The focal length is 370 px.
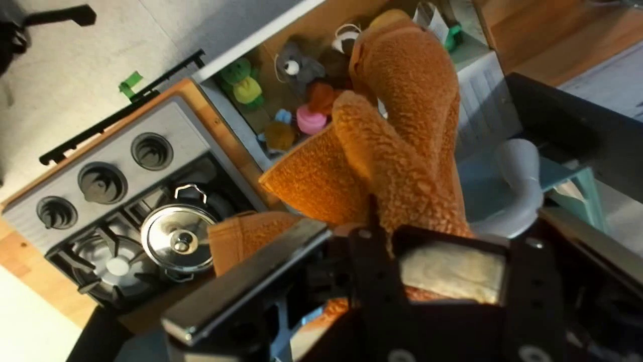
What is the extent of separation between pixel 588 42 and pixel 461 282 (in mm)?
441

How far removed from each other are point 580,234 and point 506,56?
381mm

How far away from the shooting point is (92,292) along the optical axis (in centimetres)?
52.1

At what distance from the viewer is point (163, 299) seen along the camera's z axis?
20.54 inches

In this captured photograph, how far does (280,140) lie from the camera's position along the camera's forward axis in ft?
1.697

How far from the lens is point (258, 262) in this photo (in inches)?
4.28

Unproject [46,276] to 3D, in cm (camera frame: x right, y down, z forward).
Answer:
(-39.2, 13.3, 52.4)

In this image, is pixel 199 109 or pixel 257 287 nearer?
pixel 257 287

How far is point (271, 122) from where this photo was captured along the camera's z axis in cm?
51.9

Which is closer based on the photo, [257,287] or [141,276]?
[257,287]

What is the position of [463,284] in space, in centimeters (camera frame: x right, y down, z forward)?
(4.6, 3.3, 12.1)

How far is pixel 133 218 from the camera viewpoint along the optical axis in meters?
0.476

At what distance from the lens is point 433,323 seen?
0.086 metres

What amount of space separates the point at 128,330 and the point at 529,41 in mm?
652

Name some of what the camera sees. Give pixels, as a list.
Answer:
- grey faucet [522,171]

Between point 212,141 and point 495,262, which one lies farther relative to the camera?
point 212,141

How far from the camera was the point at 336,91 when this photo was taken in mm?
495

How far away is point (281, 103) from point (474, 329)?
18.38 inches
